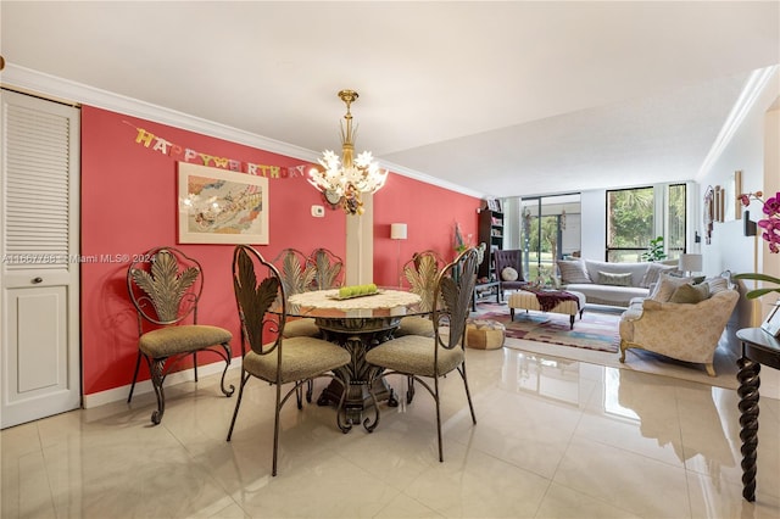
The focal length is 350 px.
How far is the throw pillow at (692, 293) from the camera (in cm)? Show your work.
Opposite edges: (669, 297), (710, 295)
Physical size ≈ 36.3 cm
Apparent size = √((710 − 669)² + (297 − 295)²) = 41 px
Distance = focal length × physical size / apparent size = 350 × 36.3 / 41 = 309.9 cm
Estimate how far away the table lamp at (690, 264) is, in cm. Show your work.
Opposite edges: (678, 264), (702, 264)
Physical size ≈ 32.9 cm
Apparent size = 702 − 678 = 24 px
Distance = focal length × physical size / apparent size = 350 × 32.9 / 24 = 479.8 cm
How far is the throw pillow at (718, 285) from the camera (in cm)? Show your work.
Opposite edges: (708, 287), (729, 280)
Physical size ≈ 19.5 cm
Apparent size = √((729 − 708)² + (287 − 280)²) = 22 px
Distance = focal length × physical size / apparent size = 350 × 19.5 / 22 = 310.2 cm
